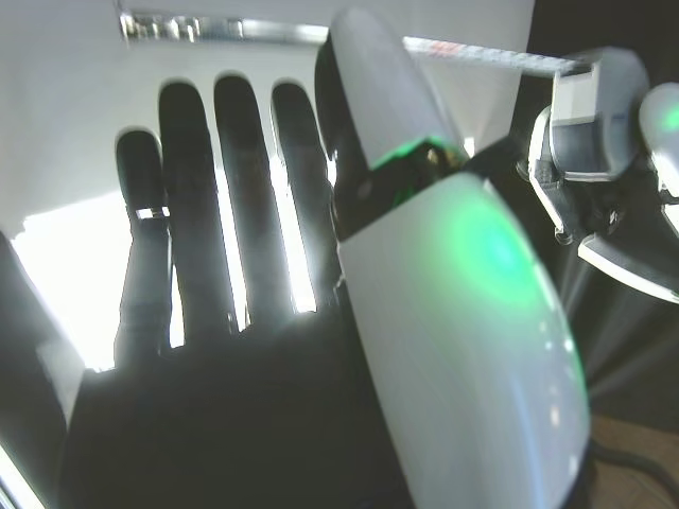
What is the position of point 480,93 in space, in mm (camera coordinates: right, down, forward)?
(161, -208, 386)

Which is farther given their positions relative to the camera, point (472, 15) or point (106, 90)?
point (472, 15)

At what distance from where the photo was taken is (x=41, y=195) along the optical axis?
240 mm

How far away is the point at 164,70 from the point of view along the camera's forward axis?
233 millimetres

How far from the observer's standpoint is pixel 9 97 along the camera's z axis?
0.203m

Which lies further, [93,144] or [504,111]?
[504,111]

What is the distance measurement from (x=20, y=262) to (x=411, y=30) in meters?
0.390

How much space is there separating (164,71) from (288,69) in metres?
0.093

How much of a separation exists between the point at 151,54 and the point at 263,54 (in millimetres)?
80

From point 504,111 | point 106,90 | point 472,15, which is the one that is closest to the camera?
point 106,90

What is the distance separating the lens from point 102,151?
24.0 centimetres

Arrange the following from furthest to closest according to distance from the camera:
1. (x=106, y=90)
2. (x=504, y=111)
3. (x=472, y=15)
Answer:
(x=504, y=111) → (x=472, y=15) → (x=106, y=90)

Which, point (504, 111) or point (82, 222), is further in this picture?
point (504, 111)

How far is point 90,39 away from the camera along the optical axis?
0.680 feet

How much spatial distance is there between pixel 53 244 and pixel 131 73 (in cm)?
15.2

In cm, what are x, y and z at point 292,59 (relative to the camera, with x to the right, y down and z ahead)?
(-4.0, -17.2, 26.8)

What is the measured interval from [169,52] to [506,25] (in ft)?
1.083

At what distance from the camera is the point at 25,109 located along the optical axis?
21.0 cm

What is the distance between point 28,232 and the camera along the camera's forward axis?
0.251 metres

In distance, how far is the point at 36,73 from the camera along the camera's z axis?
0.203 meters

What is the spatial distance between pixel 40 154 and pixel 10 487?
0.302m

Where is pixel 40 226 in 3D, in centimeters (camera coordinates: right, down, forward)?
(-23.6, -3.6, 25.2)

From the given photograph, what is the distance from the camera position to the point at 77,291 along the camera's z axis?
12.11 inches
